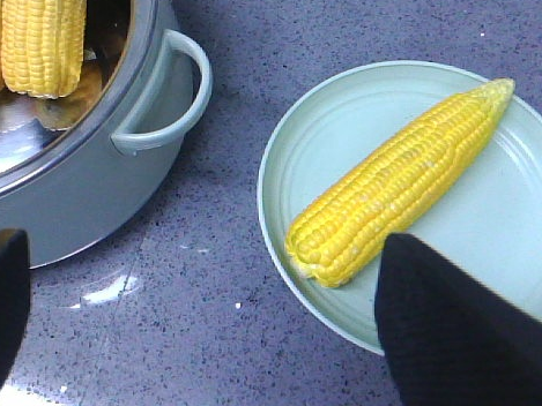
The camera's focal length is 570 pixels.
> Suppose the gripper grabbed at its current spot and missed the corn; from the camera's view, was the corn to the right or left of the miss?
right
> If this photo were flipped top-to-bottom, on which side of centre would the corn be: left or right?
right
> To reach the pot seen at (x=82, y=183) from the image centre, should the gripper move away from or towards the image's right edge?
away from
